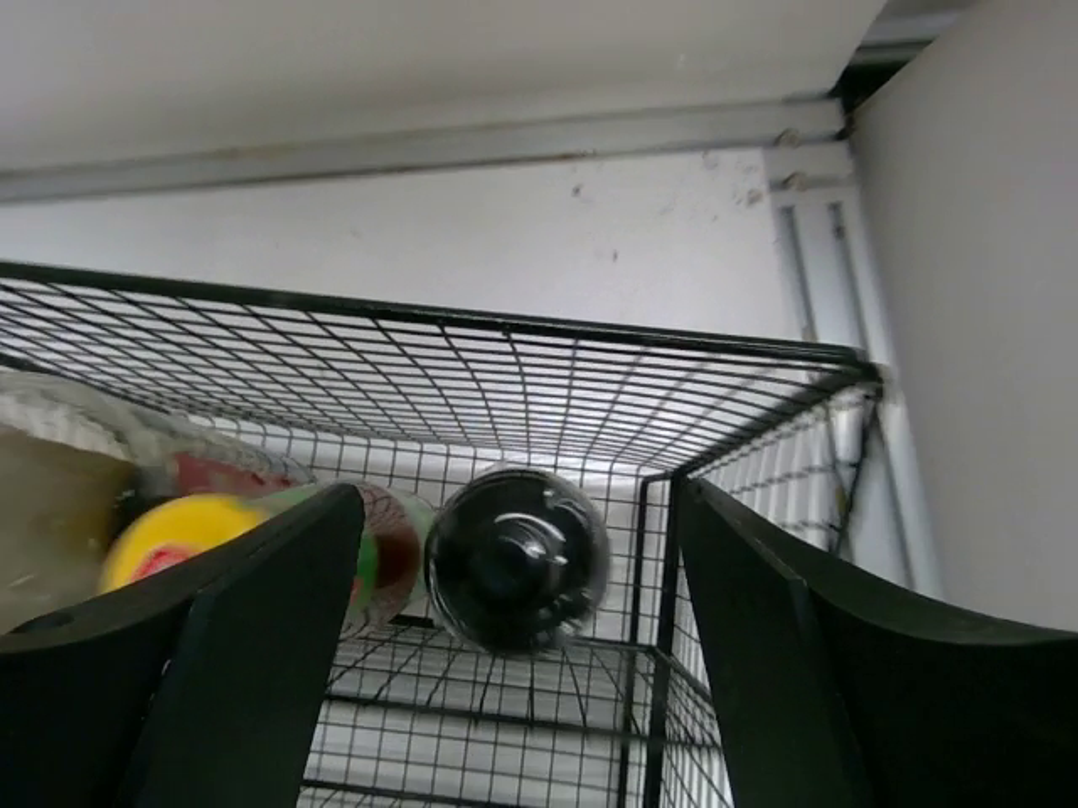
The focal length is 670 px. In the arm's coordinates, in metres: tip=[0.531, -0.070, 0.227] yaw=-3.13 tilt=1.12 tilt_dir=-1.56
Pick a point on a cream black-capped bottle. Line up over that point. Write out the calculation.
Cream black-capped bottle: pixel (516, 559)
Spot straight below the gripper: (524, 511)
Error right in the image ≈ -0.002 m
Error up in the image ≈ -0.013 m
Image right, in the arm's axes = (cos(yaw), sin(yaw)) = (cos(-3.13), sin(-3.13)) = (-1.000, -0.012)
Image up, in the arm's axes = (-sin(yaw), cos(yaw)) = (0.012, -1.000)
Move = error right * image right + error up * image up = -0.002 * (-1.000, -0.012) + (-0.013) * (0.012, -1.000) = (0.002, 0.013) m
Target = tip + move = (0.531, -0.070) + (0.002, 0.013) = (0.533, -0.057) m
Length of the move = sqrt(0.002^2 + 0.013^2) = 0.013 m
Lined up before the move (within 0.02 m)? 0.013 < 0.02, so yes
